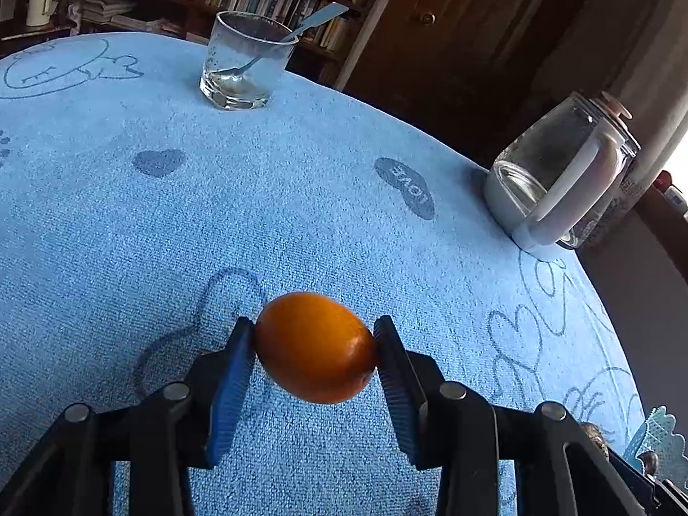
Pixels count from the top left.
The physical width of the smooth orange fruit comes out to 4.2 centimetres.
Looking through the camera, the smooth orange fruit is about 10.1 centimetres away.
